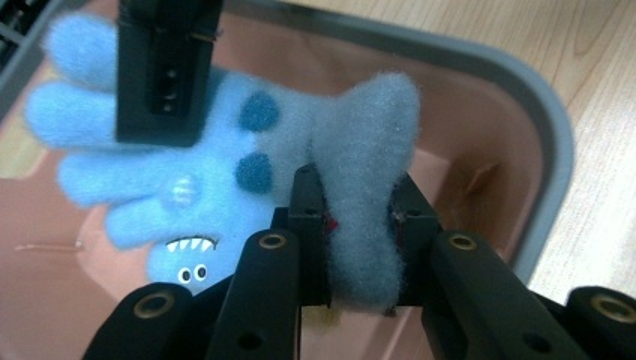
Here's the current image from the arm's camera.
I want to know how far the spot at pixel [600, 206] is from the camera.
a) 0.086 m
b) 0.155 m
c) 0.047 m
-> b
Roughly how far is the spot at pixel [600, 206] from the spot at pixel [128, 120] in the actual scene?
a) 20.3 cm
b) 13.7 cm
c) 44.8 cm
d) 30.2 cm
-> a
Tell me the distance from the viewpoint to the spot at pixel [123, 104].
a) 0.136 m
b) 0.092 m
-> b
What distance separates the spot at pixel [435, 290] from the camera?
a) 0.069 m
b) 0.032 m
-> a
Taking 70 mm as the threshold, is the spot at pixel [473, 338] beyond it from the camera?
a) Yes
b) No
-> b
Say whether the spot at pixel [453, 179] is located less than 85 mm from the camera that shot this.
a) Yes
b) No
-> b
